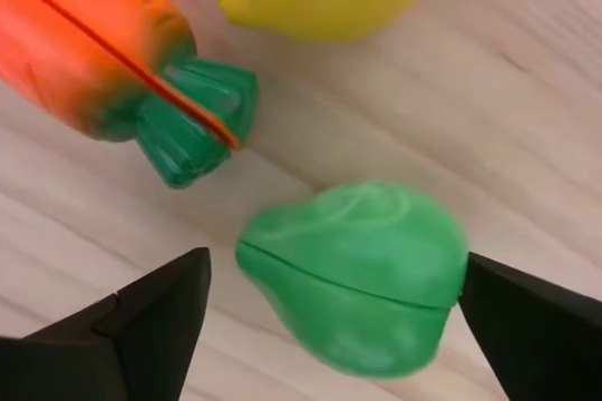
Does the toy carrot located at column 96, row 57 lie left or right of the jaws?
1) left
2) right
1
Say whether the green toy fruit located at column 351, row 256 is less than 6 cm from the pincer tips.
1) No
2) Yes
2
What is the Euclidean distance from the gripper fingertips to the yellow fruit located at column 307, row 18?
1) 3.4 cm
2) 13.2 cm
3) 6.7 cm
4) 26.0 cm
3
